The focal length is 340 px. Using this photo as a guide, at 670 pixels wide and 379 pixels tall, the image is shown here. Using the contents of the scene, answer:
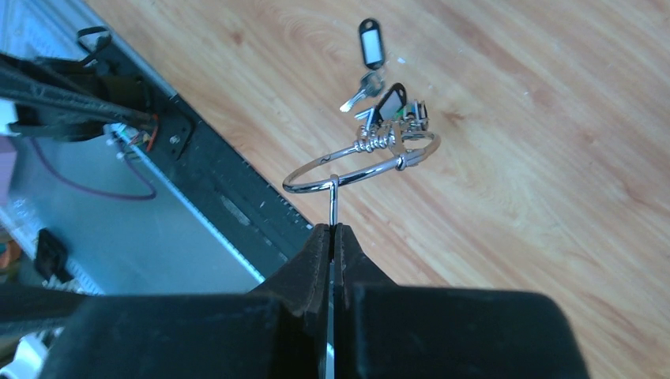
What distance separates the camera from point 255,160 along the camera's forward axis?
0.433 metres

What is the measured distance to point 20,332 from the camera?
13.7cm

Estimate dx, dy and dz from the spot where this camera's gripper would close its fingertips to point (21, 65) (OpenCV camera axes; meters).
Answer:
(-0.147, -0.078, 0.017)

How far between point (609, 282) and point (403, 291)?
0.377 m

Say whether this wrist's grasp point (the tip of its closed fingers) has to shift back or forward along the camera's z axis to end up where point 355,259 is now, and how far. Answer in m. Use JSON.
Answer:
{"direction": "back", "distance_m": 0.052}

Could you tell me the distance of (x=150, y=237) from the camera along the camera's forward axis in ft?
1.836

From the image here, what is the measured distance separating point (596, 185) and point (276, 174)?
329 mm

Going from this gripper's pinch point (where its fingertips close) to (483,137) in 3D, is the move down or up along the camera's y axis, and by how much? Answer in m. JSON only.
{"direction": "up", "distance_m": 0.065}

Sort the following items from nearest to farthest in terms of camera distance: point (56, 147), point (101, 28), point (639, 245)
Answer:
point (639, 245), point (101, 28), point (56, 147)

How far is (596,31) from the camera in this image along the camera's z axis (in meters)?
0.264

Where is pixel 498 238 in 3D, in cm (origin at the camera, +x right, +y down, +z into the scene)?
(16.7, 5.1, 33.7)

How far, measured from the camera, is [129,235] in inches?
22.95

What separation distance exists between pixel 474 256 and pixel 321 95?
23.7 centimetres

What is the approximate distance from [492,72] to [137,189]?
0.526 metres

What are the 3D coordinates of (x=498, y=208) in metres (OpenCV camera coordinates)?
(0.163, 0.021, 0.329)

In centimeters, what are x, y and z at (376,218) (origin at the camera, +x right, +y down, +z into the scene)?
(5.1, 3.5, 38.6)

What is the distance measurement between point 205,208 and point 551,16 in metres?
0.450

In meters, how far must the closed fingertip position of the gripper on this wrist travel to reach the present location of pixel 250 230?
0.331

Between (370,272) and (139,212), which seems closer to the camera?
(370,272)

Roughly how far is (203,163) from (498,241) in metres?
0.376

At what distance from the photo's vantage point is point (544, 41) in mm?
279

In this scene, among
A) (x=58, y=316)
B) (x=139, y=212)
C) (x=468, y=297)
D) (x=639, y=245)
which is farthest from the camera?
(x=139, y=212)

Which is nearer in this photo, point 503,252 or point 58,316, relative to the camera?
point 58,316

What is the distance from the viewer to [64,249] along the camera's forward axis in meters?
0.673

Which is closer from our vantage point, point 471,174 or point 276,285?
point 276,285

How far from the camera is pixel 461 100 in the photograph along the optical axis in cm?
31.7

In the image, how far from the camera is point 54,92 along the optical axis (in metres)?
0.135
